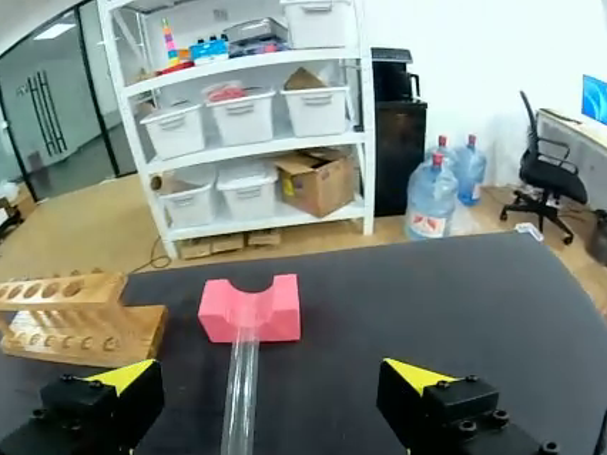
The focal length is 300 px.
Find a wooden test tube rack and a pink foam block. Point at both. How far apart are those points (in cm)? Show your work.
Wooden test tube rack: pixel (69, 318), depth ~ 27.1 cm
Pink foam block: pixel (268, 311), depth ~ 23.5 cm
Gap in the image plane ~ 22.6 cm
Depth gap = 27.1 - 23.5 = 3.6 cm
Total distance = sqrt(gap in the image plane**2 + depth gap**2) = sqrt(22.6**2 + 3.6**2) = 22.9 cm
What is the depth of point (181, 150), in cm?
133.5
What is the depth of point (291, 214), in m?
1.574
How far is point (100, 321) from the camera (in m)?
0.264
